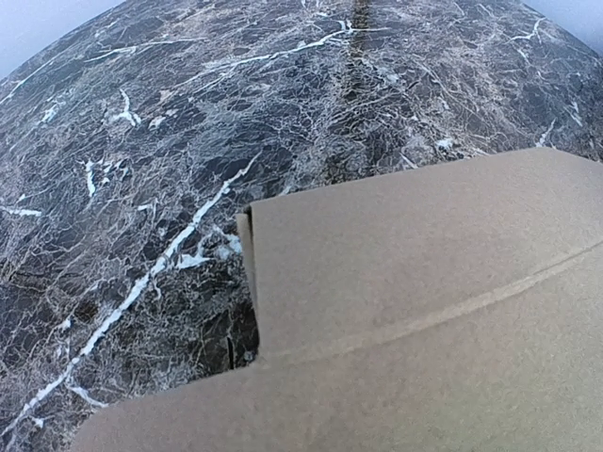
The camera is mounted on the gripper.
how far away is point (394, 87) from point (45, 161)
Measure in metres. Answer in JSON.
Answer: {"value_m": 0.317}
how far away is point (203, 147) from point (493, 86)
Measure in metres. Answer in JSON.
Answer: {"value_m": 0.267}
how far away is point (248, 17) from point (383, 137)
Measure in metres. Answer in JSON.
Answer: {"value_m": 0.233}
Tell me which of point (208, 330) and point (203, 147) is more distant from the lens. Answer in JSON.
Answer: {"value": "point (203, 147)"}
